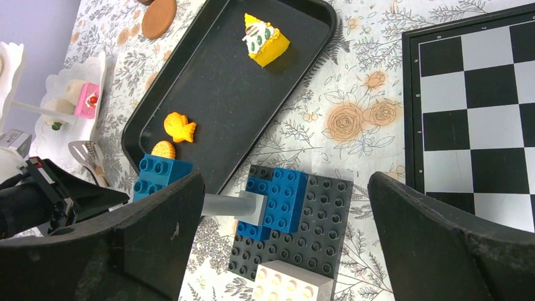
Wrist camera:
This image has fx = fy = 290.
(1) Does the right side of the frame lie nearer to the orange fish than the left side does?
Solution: No.
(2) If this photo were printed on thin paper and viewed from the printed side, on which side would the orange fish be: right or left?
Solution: Left.
